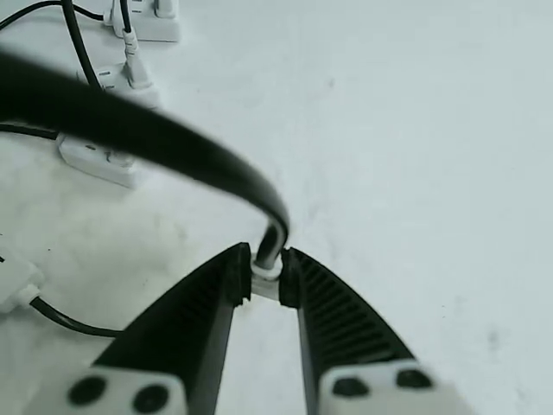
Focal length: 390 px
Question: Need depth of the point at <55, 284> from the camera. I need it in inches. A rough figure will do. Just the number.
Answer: 8

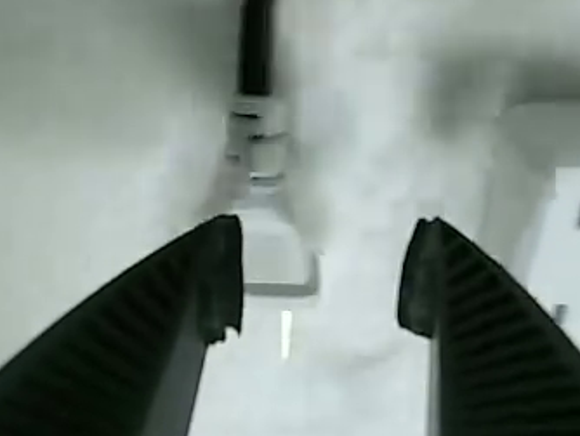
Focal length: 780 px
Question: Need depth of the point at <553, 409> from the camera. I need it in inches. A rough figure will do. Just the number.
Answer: 3

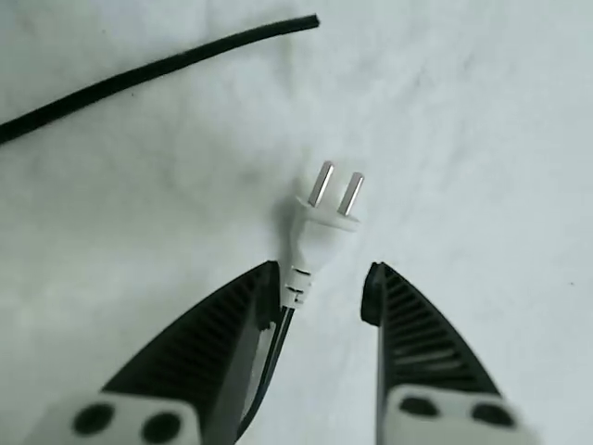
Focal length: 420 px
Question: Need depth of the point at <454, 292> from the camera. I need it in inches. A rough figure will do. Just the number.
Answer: 6

